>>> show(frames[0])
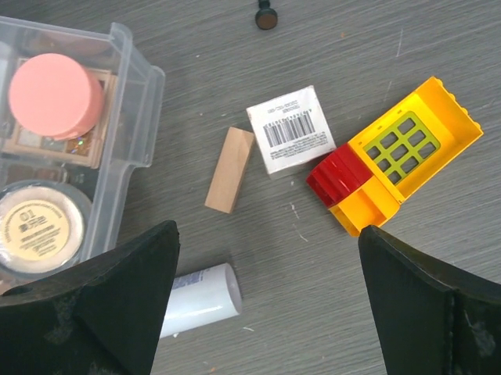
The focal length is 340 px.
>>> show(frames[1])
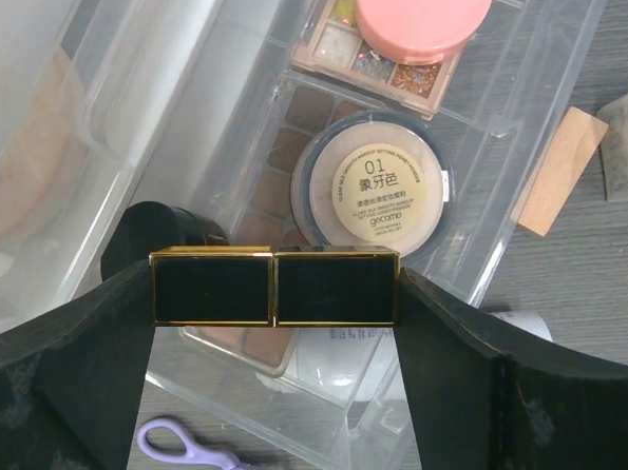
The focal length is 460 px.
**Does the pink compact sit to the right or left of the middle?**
right

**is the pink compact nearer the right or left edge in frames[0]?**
left

